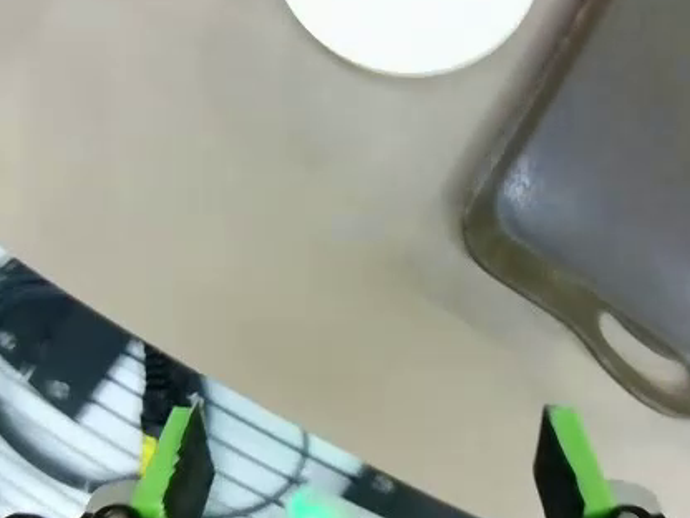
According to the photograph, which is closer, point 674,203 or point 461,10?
point 461,10

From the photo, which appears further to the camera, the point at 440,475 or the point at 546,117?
the point at 440,475

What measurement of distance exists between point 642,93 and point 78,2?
0.986 ft

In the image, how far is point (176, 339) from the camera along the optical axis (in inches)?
12.58

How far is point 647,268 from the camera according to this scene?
0.304 m

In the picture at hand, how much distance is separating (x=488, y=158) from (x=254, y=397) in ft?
0.589

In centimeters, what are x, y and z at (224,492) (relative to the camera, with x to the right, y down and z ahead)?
(-11.0, 21.1, 51.2)

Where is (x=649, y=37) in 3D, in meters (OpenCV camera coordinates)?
(0.159, -0.117, 0.274)

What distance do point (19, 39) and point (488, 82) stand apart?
0.251m

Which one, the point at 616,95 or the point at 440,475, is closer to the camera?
the point at 616,95

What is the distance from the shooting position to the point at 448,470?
337mm

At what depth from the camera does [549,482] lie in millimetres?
120

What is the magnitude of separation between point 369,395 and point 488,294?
0.086 meters

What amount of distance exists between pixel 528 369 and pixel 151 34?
0.269m

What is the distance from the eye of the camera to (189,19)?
0.279m

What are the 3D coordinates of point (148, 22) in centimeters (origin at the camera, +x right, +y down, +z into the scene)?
(-10.1, -12.0, 27.9)

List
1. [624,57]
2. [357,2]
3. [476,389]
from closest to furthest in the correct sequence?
[357,2] → [624,57] → [476,389]

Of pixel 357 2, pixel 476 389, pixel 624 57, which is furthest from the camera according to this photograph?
pixel 476 389

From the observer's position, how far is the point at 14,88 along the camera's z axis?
28.6cm

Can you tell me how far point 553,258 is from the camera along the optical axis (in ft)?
0.997

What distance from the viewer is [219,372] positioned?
32.4 centimetres

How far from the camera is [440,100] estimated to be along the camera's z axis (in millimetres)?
288

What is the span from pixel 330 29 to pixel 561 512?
196 mm
